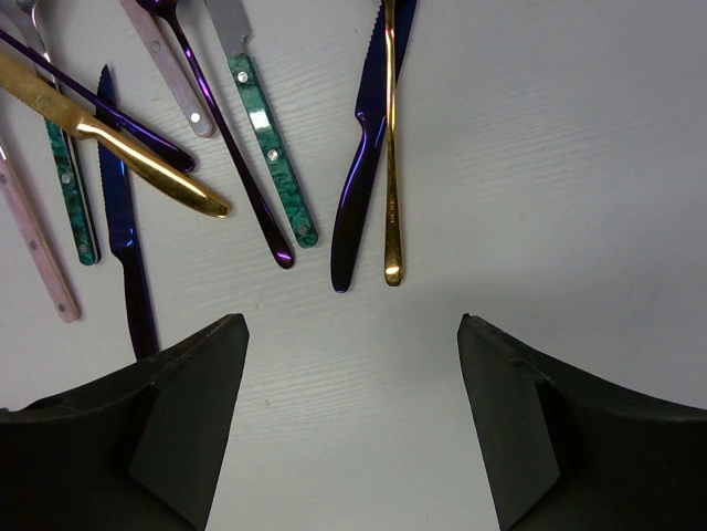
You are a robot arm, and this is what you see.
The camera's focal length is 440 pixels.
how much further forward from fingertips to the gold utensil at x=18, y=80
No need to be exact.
17cm
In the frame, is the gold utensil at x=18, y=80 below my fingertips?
No
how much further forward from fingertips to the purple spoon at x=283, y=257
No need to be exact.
9cm
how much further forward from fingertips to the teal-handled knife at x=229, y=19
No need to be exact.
18cm
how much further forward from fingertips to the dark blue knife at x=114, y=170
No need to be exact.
14cm
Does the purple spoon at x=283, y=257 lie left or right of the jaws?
Left
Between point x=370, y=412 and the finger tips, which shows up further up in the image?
The finger tips
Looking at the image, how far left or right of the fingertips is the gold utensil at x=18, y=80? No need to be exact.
20cm to the left
